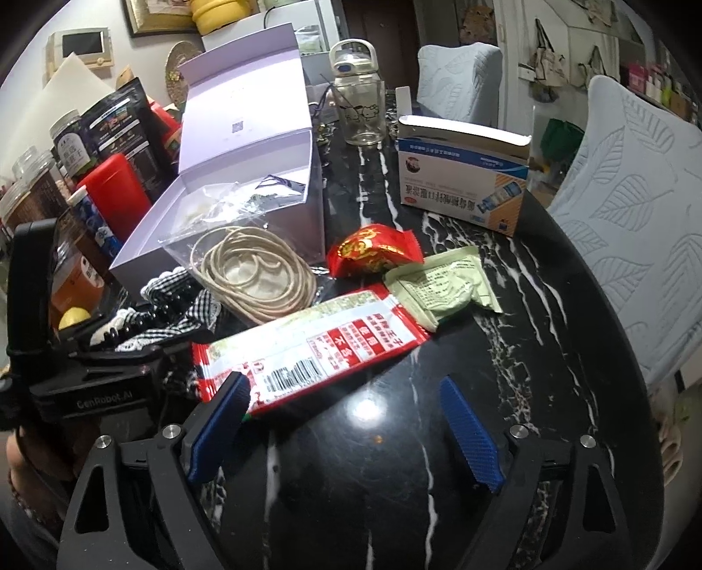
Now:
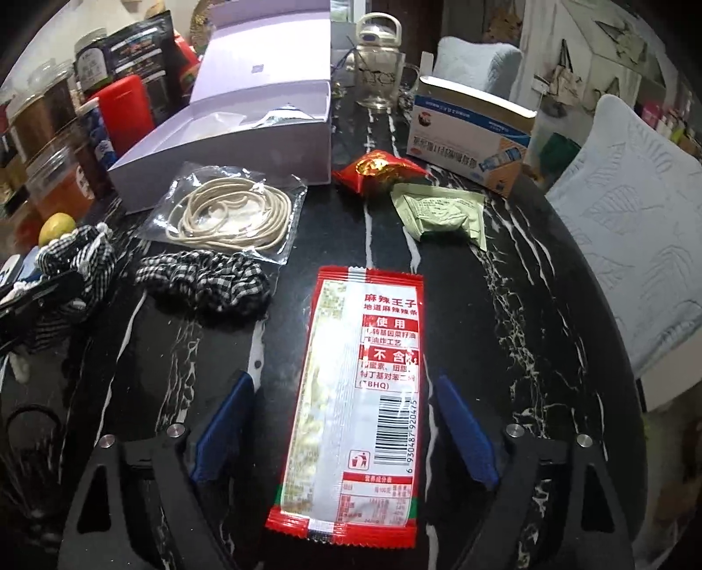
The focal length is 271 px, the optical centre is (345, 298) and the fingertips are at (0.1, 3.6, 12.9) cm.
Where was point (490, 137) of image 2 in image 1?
[484, 174]
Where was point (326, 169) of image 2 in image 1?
[320, 245]
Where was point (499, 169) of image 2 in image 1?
[500, 207]
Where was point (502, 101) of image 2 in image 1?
[491, 131]
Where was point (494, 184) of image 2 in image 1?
[496, 224]
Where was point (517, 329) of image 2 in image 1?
[522, 404]
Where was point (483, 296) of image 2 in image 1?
[486, 375]
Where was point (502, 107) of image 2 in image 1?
[492, 138]
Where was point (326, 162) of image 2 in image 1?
[317, 240]
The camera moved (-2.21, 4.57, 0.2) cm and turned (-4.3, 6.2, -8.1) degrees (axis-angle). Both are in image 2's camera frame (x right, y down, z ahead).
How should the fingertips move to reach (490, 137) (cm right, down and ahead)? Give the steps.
Match in image 1: (484, 174)
Lens distortion: too large to triangulate
Depth by eye ~ 18.5 cm
Right of the camera ~ 13.0 cm
Down from the camera ~ -14.5 cm
From the fingertips = (right, down, depth) - fingertips = (13.0, -14.5, 18.5) - (0.1, 3.6, 12.9) = (12.9, -18.1, 5.6) cm
Is that point where the fingertips would close? no
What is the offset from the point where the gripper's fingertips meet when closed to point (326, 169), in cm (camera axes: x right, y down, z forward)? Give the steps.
Match in image 1: (320, 245)
Lens distortion: too large to triangulate
Depth by eye ~ 20.5 cm
Right of the camera ~ -1.6 cm
Down from the camera ~ -10.6 cm
From the fingertips = (right, down, depth) - fingertips = (-1.6, -10.6, 20.5) - (0.1, 3.6, 12.9) = (-1.7, -14.2, 7.6) cm
Is that point where the fingertips would close? no
